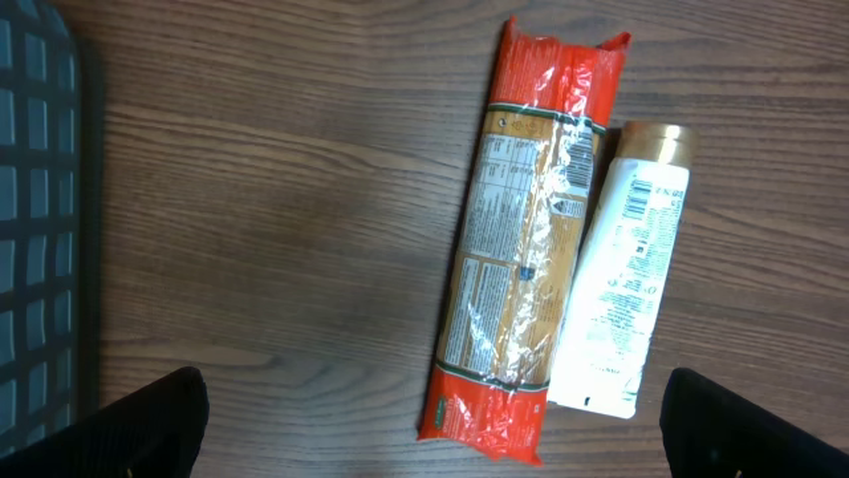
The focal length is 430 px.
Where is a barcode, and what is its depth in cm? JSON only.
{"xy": [641, 186], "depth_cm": 27.9}
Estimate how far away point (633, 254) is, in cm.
29.0
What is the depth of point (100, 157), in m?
0.301
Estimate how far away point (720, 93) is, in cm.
31.8
